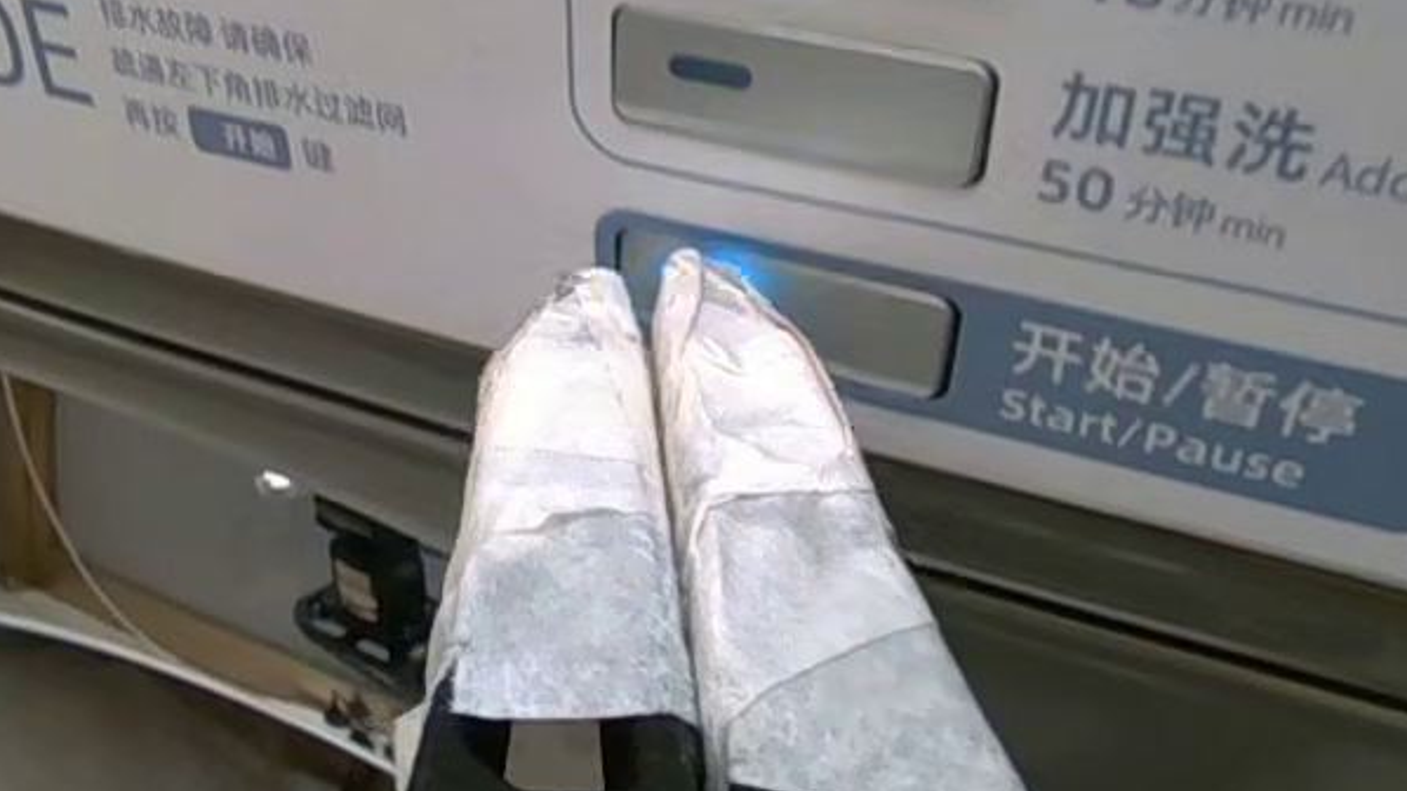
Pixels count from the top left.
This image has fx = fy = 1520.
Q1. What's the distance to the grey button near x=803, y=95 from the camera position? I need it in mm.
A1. 122mm, roughly.

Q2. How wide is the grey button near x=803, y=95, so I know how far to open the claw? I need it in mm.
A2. Probably around 10mm.

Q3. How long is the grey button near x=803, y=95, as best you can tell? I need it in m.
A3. Best guess, 0.03m.

